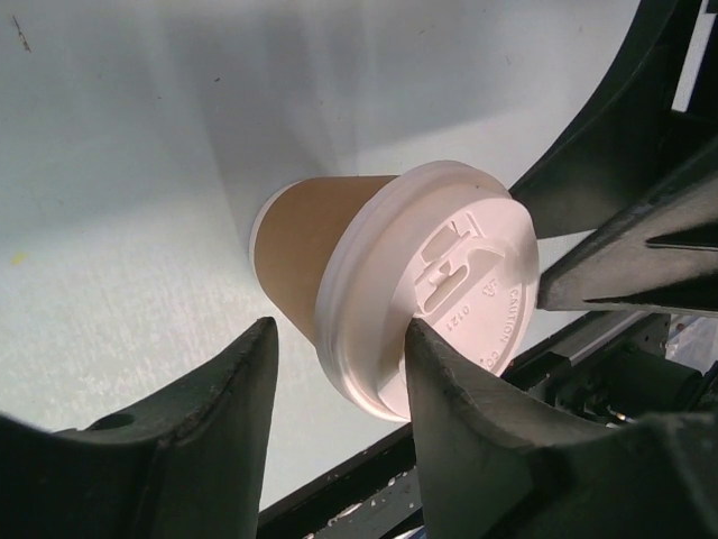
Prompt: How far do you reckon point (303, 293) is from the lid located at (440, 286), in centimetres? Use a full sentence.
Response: The distance from point (303, 293) to the lid located at (440, 286) is 4.6 centimetres.

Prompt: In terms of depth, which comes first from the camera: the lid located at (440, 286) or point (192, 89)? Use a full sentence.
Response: Between the lid located at (440, 286) and point (192, 89), the one more in the foreground is the lid located at (440, 286).

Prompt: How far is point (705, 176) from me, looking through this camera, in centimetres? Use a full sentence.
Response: Along the camera's viewing axis, point (705, 176) is 14.3 centimetres out.

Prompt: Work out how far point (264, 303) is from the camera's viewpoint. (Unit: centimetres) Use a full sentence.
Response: Seen from the camera, point (264, 303) lies at a depth of 23.0 centimetres.

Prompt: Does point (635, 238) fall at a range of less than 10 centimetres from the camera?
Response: no

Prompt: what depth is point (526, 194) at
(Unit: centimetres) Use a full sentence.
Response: The camera sees point (526, 194) at a depth of 20.2 centimetres.

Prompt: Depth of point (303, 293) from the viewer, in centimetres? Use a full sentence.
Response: The depth of point (303, 293) is 16.3 centimetres.

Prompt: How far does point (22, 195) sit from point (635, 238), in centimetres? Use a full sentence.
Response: The direct distance between point (635, 238) and point (22, 195) works out to 20.4 centimetres.

